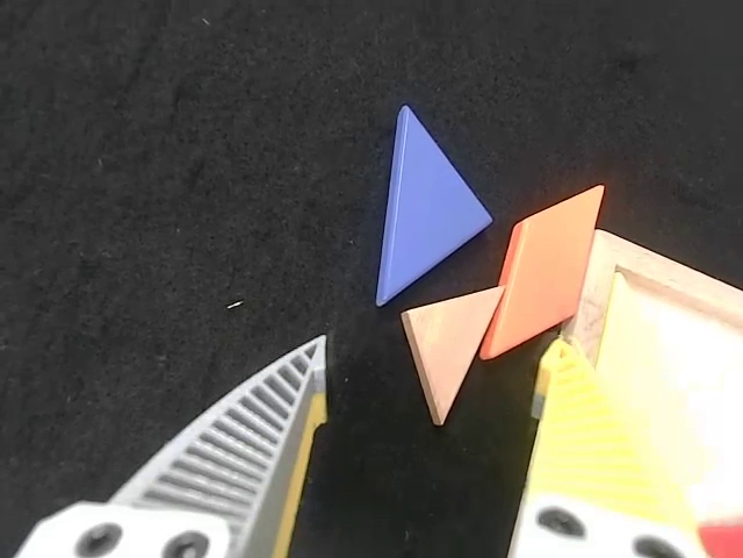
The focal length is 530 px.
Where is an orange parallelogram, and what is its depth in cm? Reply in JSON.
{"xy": [542, 273], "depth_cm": 16.9}
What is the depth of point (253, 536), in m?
0.081
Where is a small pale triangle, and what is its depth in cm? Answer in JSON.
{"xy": [447, 337], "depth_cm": 15.9}
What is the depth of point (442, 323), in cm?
15.9
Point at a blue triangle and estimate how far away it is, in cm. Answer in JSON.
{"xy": [427, 208], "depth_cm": 16.5}
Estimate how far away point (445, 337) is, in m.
0.158
